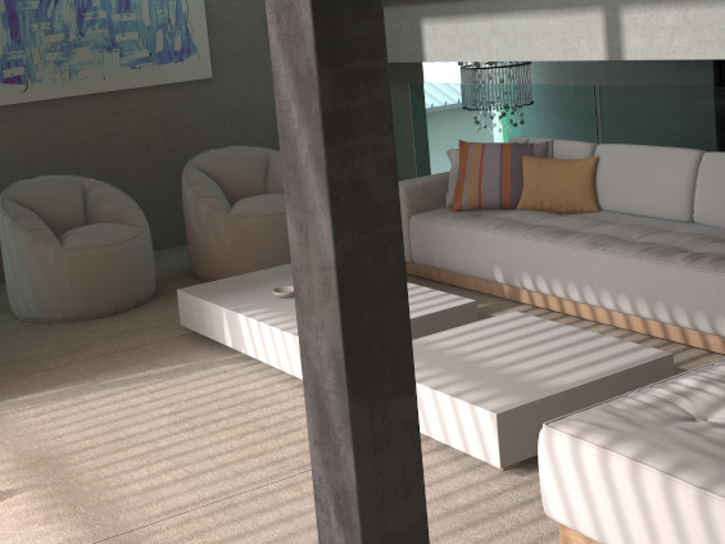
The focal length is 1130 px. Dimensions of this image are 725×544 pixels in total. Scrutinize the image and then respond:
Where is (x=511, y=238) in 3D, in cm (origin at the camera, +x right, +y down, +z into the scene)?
(79, -19, 618)

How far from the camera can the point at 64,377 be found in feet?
18.5

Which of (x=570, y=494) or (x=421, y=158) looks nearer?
(x=570, y=494)

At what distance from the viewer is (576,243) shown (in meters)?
5.82

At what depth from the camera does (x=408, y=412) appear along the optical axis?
171 cm

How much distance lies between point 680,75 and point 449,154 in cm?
244

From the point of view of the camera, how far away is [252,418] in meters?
4.92

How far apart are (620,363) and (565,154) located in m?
2.53

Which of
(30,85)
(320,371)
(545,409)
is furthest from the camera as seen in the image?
(30,85)

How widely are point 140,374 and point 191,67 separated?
339 centimetres

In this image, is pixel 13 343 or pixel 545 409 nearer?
pixel 545 409

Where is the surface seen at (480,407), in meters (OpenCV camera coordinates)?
(0.41, 0.47, 4.16)

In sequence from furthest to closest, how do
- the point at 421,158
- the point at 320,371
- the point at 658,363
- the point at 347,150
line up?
the point at 421,158 → the point at 658,363 → the point at 320,371 → the point at 347,150

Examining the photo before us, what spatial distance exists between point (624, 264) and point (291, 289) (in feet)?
5.42

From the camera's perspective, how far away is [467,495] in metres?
4.06

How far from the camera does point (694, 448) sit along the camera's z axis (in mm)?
3300

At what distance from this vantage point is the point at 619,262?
5562 millimetres

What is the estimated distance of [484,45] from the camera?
7816 millimetres

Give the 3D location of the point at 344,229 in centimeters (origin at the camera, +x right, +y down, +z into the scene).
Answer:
(-3, -6, 160)

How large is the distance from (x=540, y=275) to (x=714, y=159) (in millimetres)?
1063

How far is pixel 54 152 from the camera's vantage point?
786 centimetres

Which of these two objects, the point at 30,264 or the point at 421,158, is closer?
the point at 30,264

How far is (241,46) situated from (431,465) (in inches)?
198
